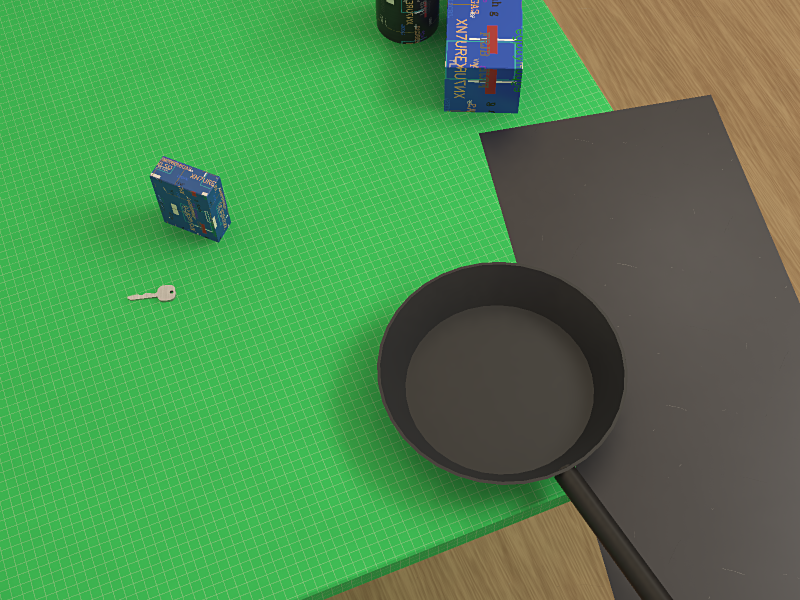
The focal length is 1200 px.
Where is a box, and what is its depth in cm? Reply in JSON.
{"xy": [191, 198], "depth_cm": 122.6}
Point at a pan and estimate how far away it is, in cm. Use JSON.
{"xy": [511, 386], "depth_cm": 118.6}
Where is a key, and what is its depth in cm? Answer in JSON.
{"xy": [160, 294], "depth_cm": 124.7}
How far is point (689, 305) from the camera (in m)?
1.234
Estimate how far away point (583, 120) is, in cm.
135.9
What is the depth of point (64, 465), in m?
1.155
